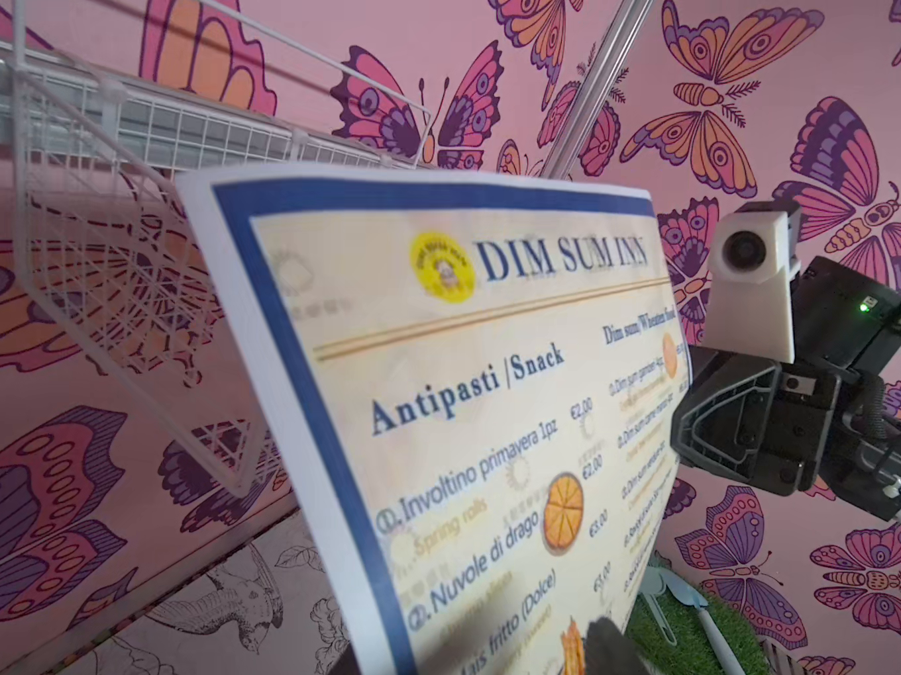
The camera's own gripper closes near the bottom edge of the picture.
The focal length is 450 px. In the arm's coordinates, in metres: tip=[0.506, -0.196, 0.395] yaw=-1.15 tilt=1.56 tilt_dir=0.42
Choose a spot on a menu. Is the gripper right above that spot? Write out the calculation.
Menu: at (454, 312)
Where the gripper would land: (493, 641)
Offset right in the image ≈ -0.032 m
Offset up in the image ≈ 0.022 m
Image right, in the arm's axes = (cos(yaw), sin(yaw)) = (cos(-1.15), sin(-1.15)) = (0.408, -0.913)
Image up, in the arm's axes = (-sin(yaw), cos(yaw)) = (0.913, 0.408)
Move = offset right * image right + offset up * image up = -0.032 * (0.408, -0.913) + 0.022 * (0.913, 0.408) = (0.007, 0.038) m
Target = tip + move = (0.506, -0.196) + (0.007, 0.038) = (0.513, -0.158) m
Length of the move = sqrt(0.007^2 + 0.038^2) = 0.039 m
Lined up (within 0.02 m)? 0.039 >= 0.02, so no
